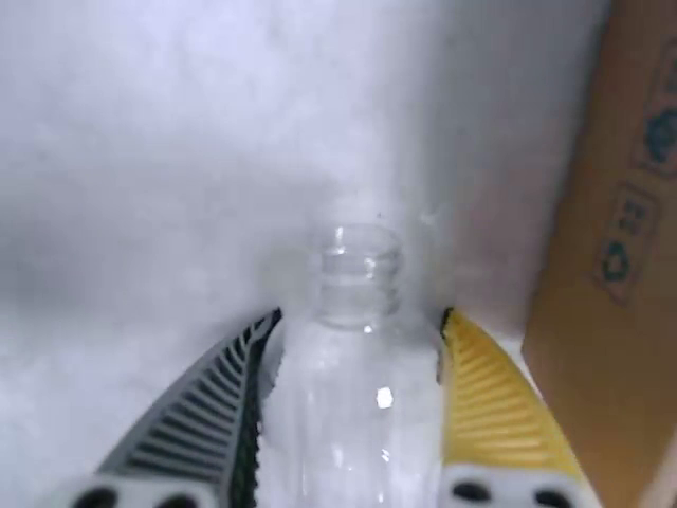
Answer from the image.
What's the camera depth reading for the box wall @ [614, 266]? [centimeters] 9 centimeters
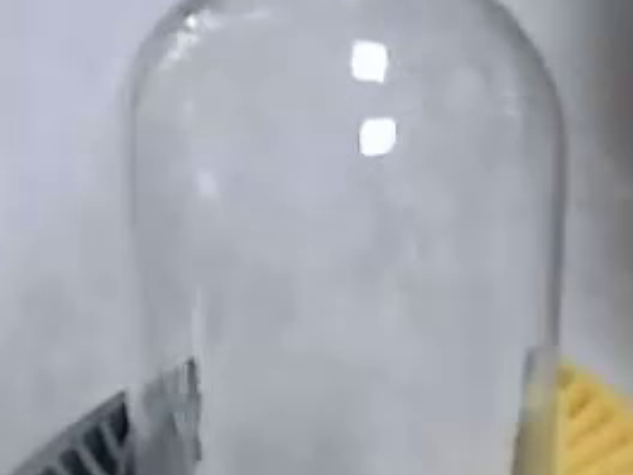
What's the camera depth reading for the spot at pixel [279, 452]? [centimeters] 12 centimeters
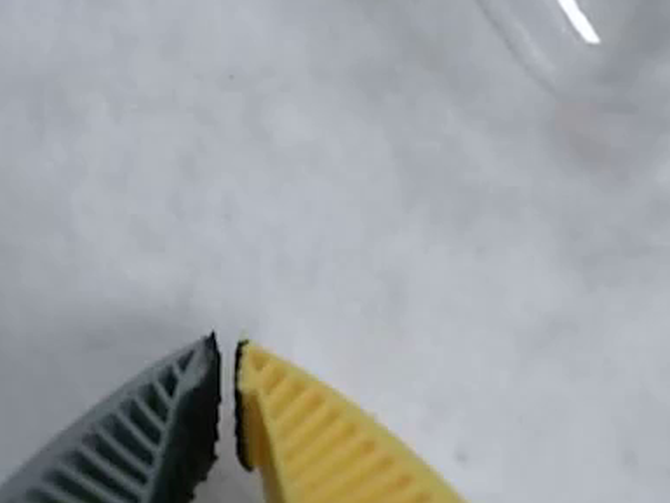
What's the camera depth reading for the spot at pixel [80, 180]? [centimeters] 16 centimeters
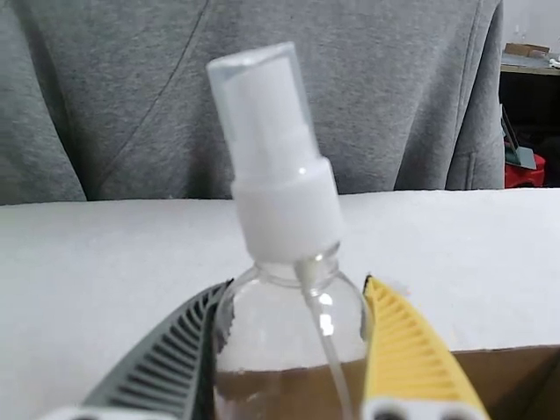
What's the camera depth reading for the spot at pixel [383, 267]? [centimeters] 29 centimeters
